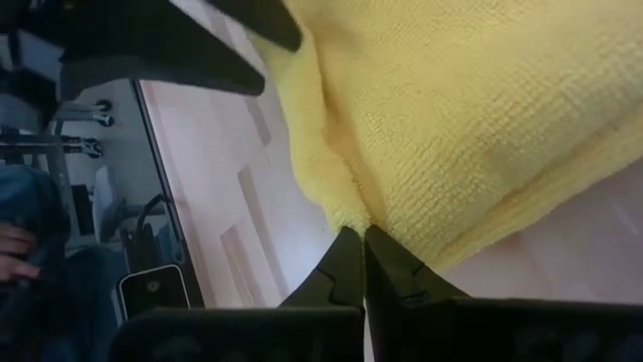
Prompt: What distance is the spot at [149, 121] from the camera at? Tell me briefly.
Response: Approximately 32.0 cm.

Prompt: For this image, determine the depth of the spot at [569, 48]. Tell me briefly.
Response: 8.6 cm, roughly.

Prompt: Need to know the nearer one: the spot at [167, 102] or the spot at [435, 334]. Tell me briefly.
Response: Closer: the spot at [435, 334]

Prompt: Compute the depth of the spot at [516, 79] in camera coordinates. Answer in a sentence.
Response: The depth is 9.2 cm.

Prompt: how about the spot at [395, 110], is it farther than 6.2 cm from the camera
Answer yes or no.
Response: yes

